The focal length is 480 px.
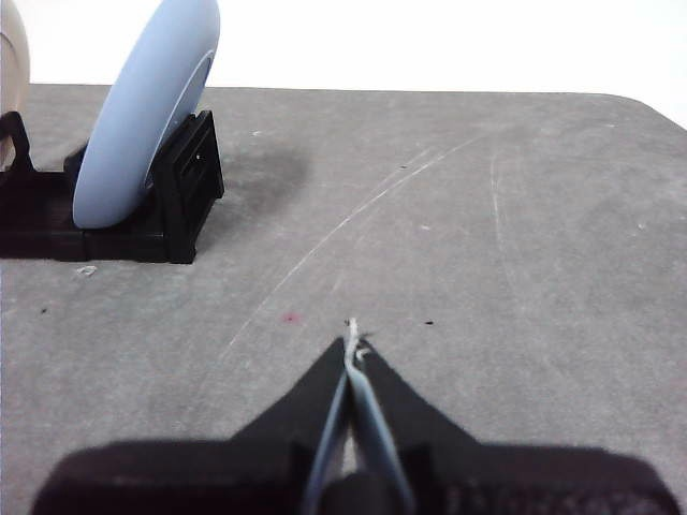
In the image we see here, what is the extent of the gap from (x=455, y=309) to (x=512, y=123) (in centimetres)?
38.8

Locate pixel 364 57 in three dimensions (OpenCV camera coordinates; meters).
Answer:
(0.018, -0.293, 0.715)

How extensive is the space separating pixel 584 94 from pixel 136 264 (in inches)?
27.25

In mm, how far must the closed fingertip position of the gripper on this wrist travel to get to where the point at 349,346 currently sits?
13

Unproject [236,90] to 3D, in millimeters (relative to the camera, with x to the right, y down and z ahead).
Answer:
(-169, -243, 711)

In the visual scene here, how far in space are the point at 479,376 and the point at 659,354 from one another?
0.377 feet

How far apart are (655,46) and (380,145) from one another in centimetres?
46.5

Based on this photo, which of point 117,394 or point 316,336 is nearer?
point 117,394

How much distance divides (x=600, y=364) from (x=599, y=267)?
0.346 feet

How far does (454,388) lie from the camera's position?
0.884 feet

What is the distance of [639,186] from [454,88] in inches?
13.55

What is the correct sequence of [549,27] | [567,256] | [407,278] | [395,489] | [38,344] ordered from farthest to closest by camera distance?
[549,27] > [567,256] > [407,278] > [38,344] > [395,489]

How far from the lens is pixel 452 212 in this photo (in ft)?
1.422

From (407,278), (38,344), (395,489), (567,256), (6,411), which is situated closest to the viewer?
(395,489)

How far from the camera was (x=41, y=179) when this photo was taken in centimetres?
43.0

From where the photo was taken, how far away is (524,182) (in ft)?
1.595

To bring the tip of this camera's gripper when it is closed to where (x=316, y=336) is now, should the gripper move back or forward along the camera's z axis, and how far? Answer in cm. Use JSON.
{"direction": "forward", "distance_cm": 16.7}

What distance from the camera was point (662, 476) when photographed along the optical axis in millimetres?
228

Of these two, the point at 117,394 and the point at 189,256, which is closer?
the point at 117,394

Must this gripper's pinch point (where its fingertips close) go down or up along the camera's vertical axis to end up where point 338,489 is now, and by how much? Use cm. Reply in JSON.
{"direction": "down", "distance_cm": 2.0}

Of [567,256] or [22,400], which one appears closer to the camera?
[22,400]

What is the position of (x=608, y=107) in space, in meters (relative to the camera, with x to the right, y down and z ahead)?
(0.361, -0.210, 0.687)

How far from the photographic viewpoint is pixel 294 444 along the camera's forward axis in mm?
59

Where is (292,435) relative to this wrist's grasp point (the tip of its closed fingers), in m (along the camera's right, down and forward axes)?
(-0.010, 0.003, -0.054)

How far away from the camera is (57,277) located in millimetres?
343

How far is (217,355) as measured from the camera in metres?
0.285

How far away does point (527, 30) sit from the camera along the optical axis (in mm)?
693
